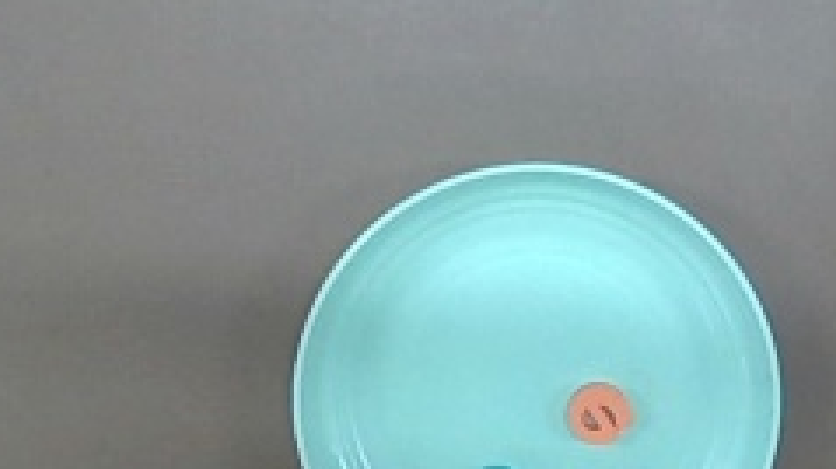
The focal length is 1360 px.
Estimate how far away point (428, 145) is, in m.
0.560
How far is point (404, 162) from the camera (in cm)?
56.1
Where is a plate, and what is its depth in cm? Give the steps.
Position in the image: (536, 341)
Endpoints: (295, 400), (778, 400)
Size in the image = 778 − 295 = 483 px
Actual size ≈ 19.5 cm
Distance = focal length × actual size / size in the image = 1360 × 19.5 / 483 = 54.9 cm
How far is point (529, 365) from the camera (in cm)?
56.6
